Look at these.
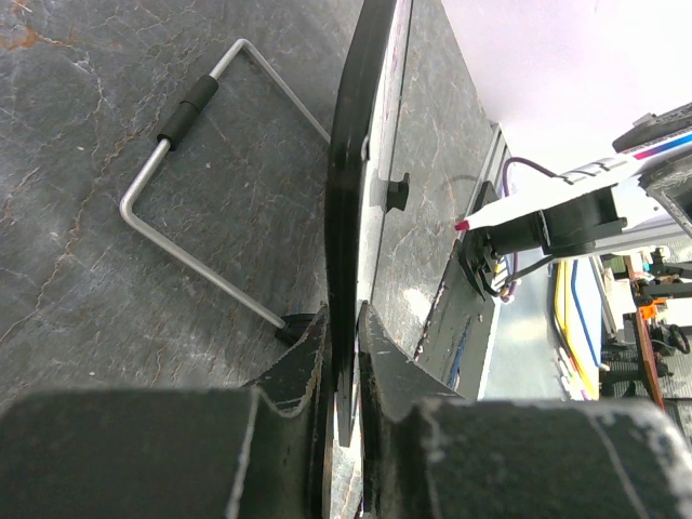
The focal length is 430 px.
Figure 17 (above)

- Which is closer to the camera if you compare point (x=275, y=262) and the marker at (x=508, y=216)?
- the marker at (x=508, y=216)
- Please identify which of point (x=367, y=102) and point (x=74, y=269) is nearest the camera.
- point (x=367, y=102)
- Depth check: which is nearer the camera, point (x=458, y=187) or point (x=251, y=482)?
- point (x=251, y=482)
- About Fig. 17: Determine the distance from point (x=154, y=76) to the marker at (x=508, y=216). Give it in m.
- 0.182 m
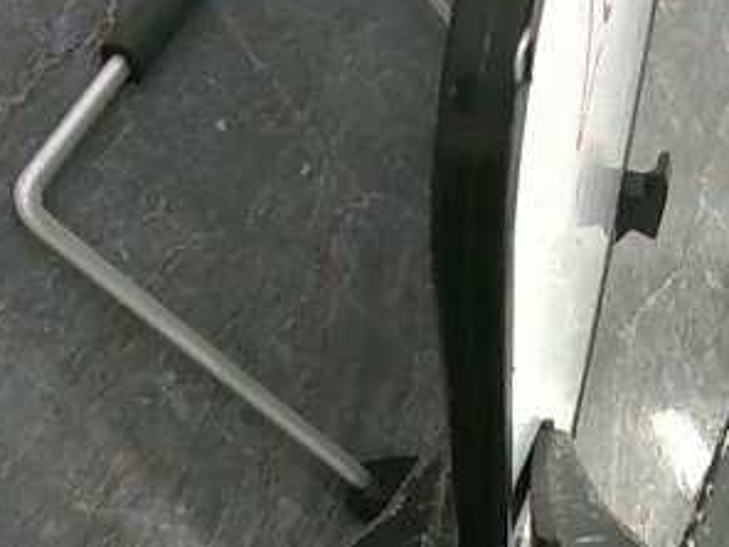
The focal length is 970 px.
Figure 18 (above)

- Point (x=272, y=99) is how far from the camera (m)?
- 0.255 m
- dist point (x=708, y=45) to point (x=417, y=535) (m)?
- 0.432 m
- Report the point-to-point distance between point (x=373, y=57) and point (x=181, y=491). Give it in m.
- 0.140 m
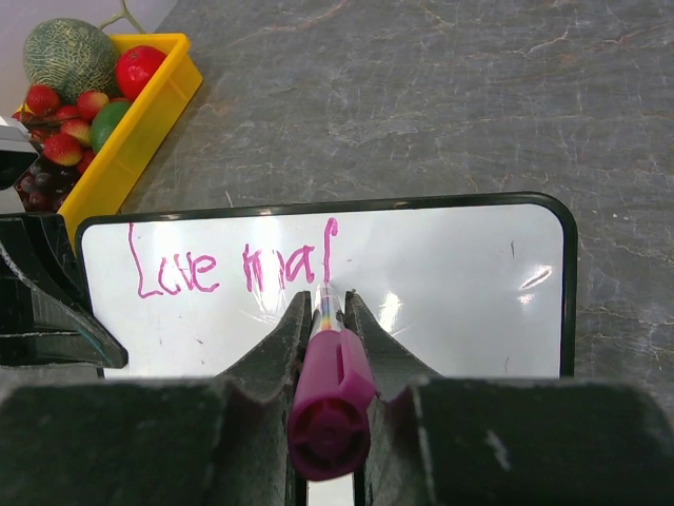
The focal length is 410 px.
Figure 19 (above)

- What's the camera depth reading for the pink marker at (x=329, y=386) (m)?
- 0.074 m
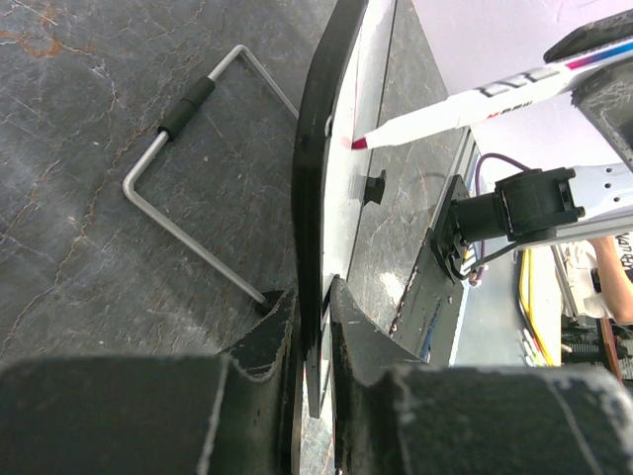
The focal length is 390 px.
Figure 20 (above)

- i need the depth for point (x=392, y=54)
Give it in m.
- 0.519 m
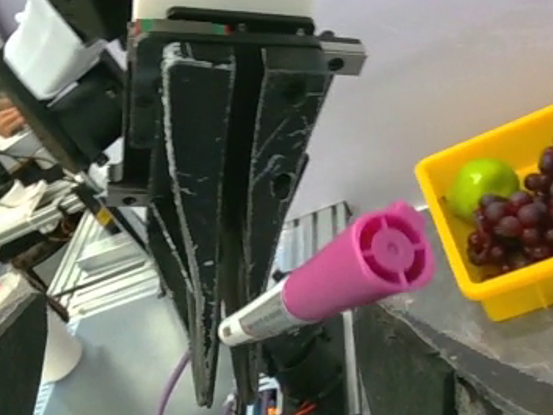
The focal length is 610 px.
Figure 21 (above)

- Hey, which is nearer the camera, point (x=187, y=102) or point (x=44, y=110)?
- point (x=187, y=102)
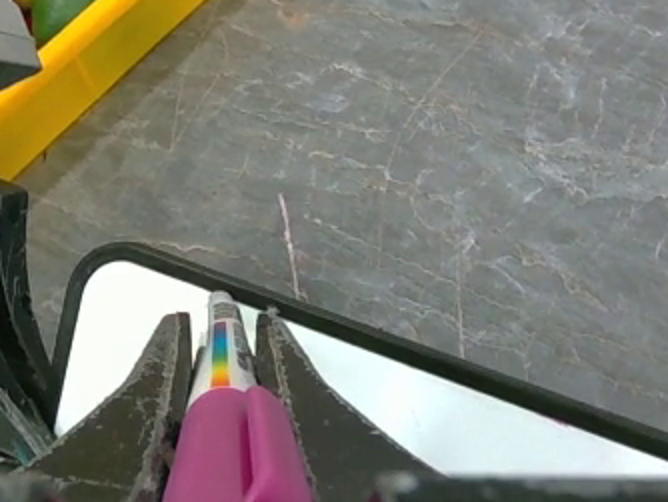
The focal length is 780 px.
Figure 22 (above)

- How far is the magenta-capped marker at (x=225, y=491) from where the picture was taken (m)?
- 0.075 m
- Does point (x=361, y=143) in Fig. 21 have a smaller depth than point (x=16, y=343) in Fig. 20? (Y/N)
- N
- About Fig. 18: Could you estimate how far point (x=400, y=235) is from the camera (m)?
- 0.277 m
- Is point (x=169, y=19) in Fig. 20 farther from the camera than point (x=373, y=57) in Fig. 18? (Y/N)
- N
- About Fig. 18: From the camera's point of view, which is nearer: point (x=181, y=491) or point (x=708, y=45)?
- point (x=181, y=491)
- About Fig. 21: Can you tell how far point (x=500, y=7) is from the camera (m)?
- 0.733 m
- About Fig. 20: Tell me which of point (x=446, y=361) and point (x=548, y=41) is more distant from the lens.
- point (x=548, y=41)
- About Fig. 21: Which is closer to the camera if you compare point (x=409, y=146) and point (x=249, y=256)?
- point (x=249, y=256)
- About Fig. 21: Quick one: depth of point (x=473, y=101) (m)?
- 0.801 m
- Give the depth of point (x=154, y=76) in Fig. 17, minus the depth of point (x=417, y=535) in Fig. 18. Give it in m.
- 0.102 m
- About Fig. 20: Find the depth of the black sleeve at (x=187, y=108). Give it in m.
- 0.222 m
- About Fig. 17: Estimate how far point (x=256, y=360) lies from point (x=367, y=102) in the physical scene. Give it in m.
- 0.176 m
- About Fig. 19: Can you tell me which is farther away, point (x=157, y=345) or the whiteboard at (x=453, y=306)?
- point (x=157, y=345)
